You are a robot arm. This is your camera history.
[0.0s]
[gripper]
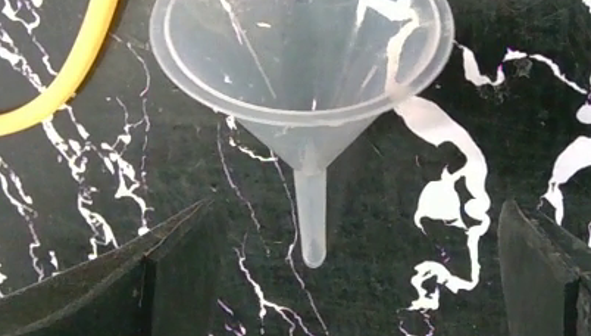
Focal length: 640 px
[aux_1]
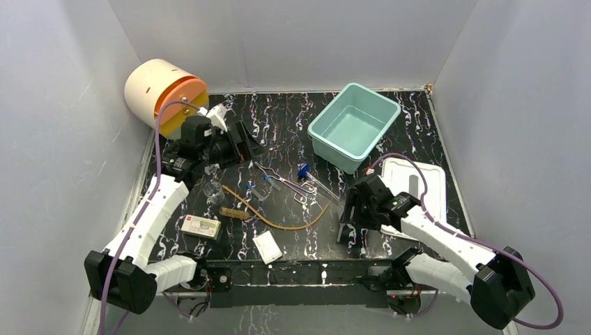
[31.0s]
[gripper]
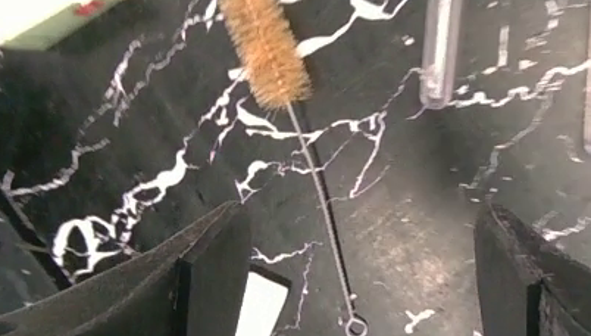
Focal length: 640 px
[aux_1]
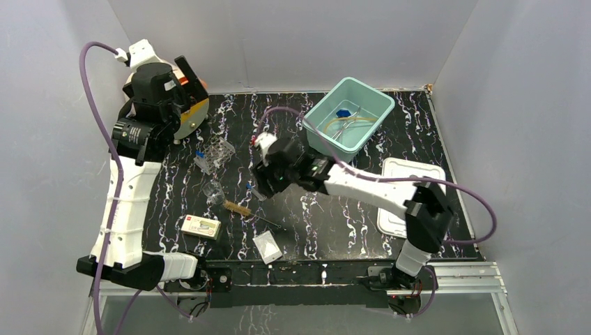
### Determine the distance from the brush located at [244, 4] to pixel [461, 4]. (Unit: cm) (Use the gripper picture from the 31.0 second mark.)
9.3cm

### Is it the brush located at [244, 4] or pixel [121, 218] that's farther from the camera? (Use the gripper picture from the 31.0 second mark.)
pixel [121, 218]

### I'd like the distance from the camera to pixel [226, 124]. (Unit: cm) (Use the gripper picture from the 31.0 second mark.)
30.9cm

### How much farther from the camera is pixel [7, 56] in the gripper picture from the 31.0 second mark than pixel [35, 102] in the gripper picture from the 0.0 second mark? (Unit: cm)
11.4cm

